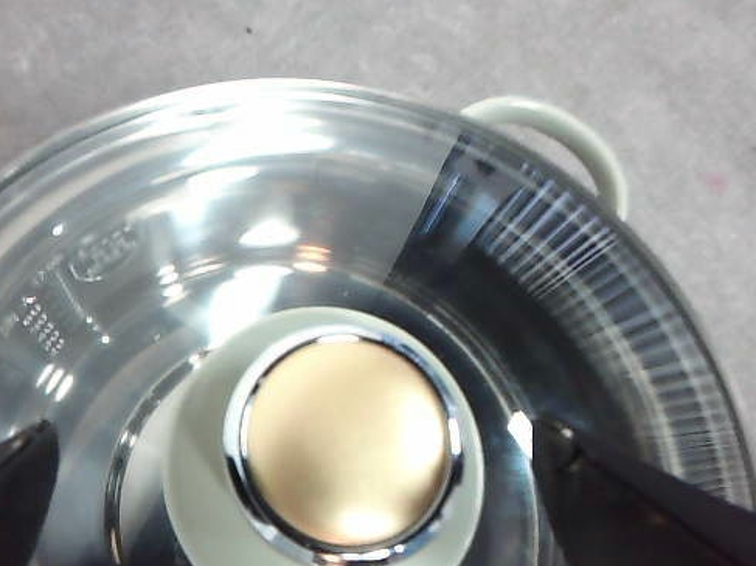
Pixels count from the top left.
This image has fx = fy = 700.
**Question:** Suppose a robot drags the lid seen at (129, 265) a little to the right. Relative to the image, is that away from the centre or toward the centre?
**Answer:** Toward the centre.

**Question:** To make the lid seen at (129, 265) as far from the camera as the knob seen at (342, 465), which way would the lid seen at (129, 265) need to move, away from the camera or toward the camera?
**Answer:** Toward the camera.

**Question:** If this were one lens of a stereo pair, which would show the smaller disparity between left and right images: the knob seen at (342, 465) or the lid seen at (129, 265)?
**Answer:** The lid.

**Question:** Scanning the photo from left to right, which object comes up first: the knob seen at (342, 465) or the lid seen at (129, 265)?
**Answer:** The lid.

